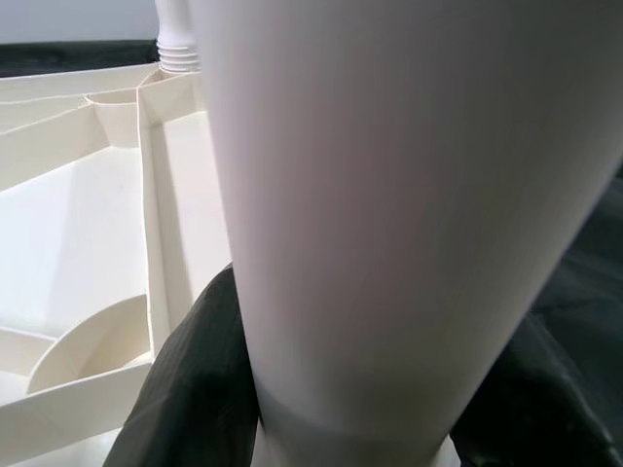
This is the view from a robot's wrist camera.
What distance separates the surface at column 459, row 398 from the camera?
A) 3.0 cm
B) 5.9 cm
B
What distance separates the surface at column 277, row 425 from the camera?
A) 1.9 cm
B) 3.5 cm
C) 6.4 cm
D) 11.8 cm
C
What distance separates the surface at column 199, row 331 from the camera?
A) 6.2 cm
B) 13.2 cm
A
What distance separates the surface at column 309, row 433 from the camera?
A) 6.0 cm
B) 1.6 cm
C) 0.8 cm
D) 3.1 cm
A
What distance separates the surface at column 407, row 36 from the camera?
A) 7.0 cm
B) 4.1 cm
B
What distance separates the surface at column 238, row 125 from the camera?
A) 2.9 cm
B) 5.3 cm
B
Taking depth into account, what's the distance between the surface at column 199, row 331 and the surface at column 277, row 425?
2.0 cm
